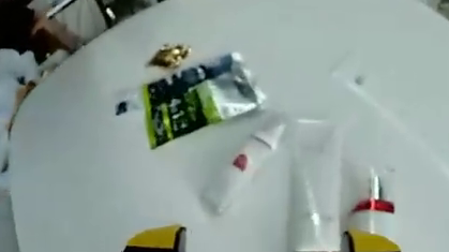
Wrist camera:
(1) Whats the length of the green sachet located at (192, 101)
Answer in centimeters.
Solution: 15.4 cm.
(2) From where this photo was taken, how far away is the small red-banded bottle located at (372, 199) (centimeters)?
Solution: 18.7 cm.
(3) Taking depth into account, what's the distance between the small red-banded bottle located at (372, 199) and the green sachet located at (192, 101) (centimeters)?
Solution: 24.3 cm.
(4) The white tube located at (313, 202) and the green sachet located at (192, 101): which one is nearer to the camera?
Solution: The white tube.
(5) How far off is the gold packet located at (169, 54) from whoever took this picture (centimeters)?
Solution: 35.2 cm.
